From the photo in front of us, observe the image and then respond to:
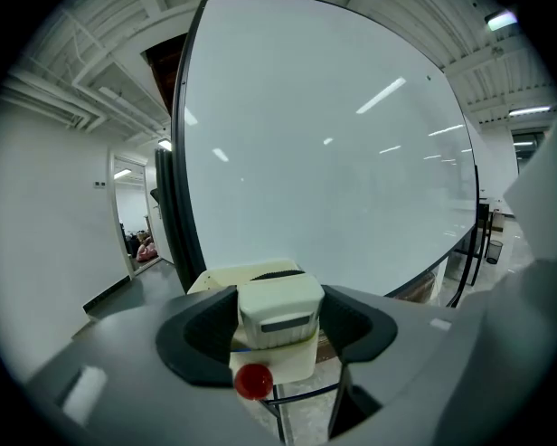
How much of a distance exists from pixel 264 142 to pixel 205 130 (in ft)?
0.261

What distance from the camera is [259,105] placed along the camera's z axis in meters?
0.148

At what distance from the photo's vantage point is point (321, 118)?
0.529 feet

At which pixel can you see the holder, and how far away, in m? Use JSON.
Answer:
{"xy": [217, 279], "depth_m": 0.160}

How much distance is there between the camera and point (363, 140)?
17.4 cm

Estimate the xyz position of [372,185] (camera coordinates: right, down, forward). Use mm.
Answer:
(148, -60, 187)

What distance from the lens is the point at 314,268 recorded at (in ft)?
0.630

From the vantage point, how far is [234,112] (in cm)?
14.5

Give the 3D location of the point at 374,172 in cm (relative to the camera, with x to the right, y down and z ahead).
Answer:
(15.5, -8.1, 18.4)

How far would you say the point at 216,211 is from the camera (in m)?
0.161

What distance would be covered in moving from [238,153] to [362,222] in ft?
0.668

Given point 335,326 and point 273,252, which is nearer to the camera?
point 335,326

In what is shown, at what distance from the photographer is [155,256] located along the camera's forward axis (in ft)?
7.871

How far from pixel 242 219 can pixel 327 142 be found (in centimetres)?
15.7

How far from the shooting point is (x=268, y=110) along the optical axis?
151 mm

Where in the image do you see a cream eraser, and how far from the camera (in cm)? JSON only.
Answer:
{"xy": [278, 310], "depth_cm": 6.7}

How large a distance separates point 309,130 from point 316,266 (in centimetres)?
19.4

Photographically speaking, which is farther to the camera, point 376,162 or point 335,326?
point 376,162
